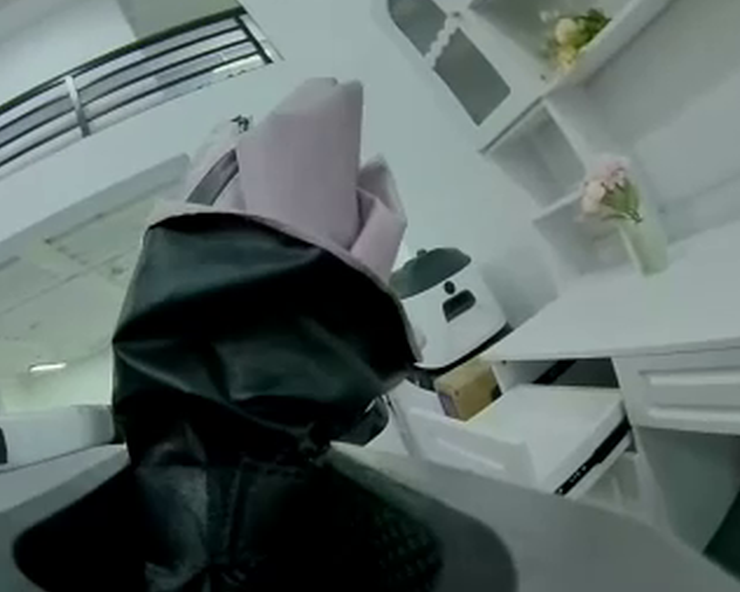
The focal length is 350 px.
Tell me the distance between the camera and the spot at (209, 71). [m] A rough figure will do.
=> 2.3 m
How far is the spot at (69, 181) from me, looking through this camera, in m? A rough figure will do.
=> 1.7 m
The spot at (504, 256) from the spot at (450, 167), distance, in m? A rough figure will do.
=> 0.5 m
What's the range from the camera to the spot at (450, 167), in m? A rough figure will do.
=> 1.7 m
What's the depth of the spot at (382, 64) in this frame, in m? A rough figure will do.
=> 1.7 m
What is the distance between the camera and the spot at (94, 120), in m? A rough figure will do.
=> 1.9 m
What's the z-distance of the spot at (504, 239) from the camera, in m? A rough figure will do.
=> 1.7 m
